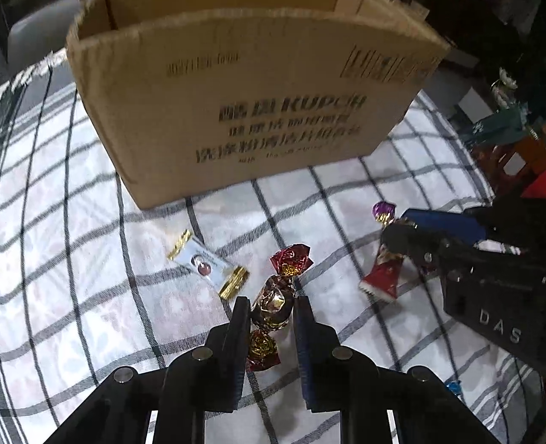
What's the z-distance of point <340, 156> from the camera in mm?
I'd say 240mm.
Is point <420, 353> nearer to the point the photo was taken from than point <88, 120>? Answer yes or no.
yes
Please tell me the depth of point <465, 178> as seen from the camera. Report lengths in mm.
Somewhere near 288mm.
